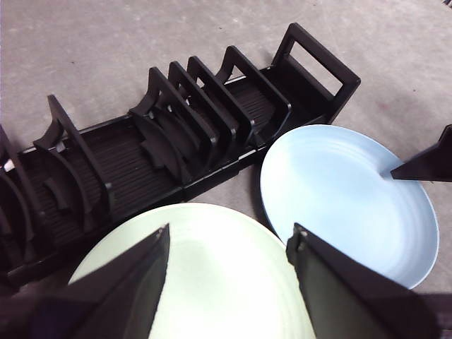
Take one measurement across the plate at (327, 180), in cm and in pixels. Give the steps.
Real span ≈ 20.0 cm
Opposite edges: (262, 166), (438, 230)
Span in the image = √((438 − 262)² + (230 − 166)²) = 187 px
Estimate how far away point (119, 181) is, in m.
0.317
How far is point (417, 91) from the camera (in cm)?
53.5
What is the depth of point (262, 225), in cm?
33.5
